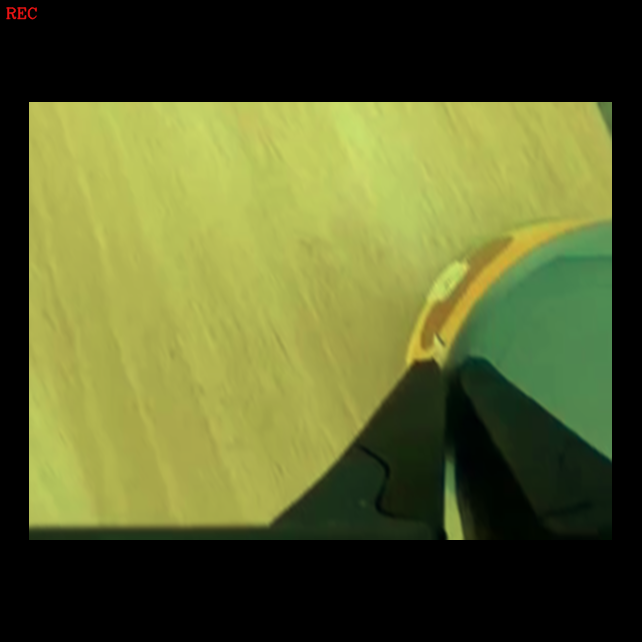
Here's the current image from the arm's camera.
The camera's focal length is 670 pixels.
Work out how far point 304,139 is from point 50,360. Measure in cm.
15 cm
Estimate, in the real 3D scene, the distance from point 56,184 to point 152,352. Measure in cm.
9 cm
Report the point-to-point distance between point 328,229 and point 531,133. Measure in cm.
10 cm
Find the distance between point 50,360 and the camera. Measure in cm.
30 cm
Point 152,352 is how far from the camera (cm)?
30 cm
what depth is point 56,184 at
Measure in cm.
30 cm
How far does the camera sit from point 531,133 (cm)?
29 cm
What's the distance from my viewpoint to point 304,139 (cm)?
30 cm
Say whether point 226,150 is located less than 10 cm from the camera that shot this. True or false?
false
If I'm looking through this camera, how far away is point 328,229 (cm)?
30 cm
